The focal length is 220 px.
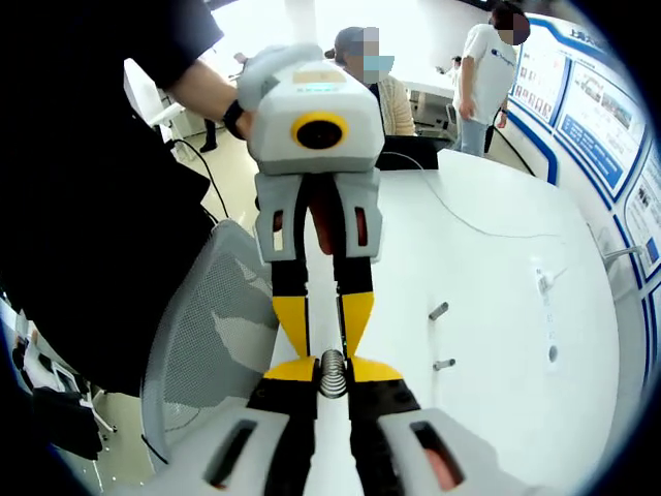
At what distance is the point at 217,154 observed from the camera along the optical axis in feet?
6.999

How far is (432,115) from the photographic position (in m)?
1.847

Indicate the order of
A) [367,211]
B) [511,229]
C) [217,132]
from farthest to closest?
1. [217,132]
2. [511,229]
3. [367,211]

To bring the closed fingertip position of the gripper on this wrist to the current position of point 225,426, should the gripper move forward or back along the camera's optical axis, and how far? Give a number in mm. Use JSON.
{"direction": "back", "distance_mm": 82}

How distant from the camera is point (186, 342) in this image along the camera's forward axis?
237mm

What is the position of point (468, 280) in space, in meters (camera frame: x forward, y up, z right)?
(0.373, -0.048, 0.266)

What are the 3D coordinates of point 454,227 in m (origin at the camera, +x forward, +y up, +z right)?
(0.444, 0.065, 0.277)

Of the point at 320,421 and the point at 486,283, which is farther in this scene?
the point at 486,283

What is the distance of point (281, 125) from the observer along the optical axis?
0.087 metres

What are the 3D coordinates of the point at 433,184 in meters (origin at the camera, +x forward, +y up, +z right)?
(0.527, 0.196, 0.269)

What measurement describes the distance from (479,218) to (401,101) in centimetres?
61.3

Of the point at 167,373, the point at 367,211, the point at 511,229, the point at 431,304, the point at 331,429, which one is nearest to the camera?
the point at 367,211

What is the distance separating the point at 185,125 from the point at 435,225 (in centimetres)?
381.4

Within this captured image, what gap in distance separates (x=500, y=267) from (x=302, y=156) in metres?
0.481

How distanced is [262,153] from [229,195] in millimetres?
1852

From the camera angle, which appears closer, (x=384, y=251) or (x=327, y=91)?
(x=327, y=91)

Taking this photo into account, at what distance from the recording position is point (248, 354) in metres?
0.337

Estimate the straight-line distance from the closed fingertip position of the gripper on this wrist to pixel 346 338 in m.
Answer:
0.012

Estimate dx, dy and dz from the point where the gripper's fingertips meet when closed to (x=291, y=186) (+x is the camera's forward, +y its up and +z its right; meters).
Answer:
(0.010, 0.107, -0.032)

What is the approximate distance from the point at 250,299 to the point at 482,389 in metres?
0.440

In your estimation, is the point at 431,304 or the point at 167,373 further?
the point at 431,304

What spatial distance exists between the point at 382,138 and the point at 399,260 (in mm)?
320

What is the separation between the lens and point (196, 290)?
259mm

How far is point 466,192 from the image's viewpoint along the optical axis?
50.9 cm

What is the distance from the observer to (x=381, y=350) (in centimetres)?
31.9

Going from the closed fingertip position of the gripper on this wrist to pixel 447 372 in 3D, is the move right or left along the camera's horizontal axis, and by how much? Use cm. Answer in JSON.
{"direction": "right", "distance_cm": 18.3}

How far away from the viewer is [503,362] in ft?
0.908
